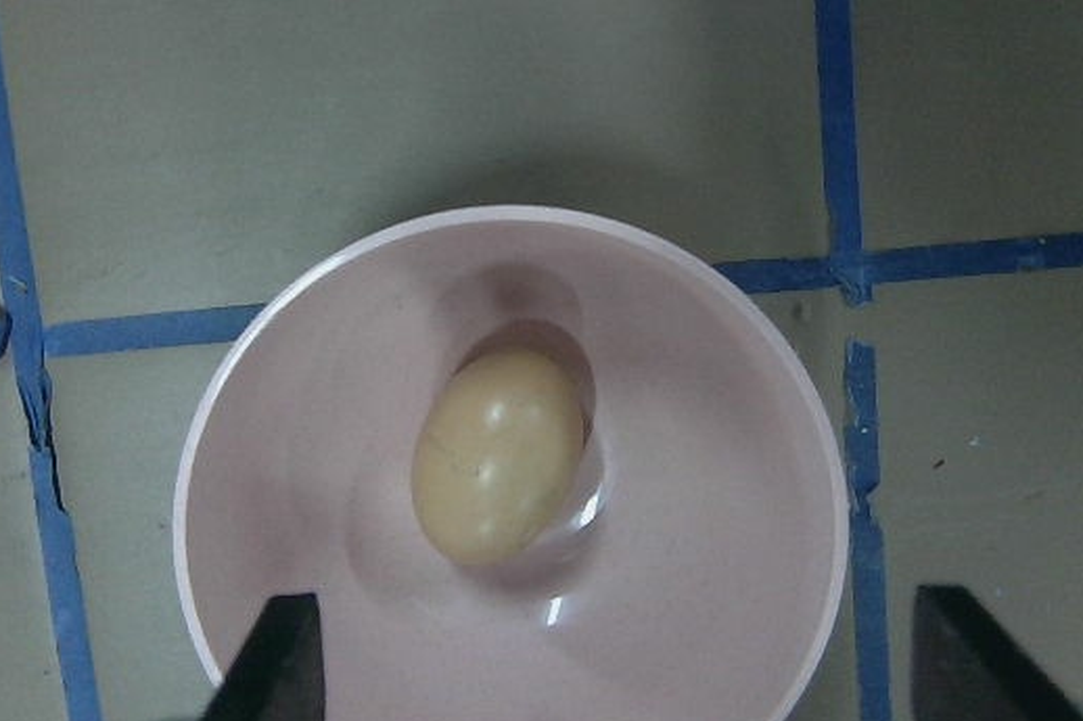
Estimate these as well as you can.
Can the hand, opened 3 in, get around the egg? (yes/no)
Yes.

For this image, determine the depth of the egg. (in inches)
9.7 in.

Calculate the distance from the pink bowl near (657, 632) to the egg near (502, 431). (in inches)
2.6 in.

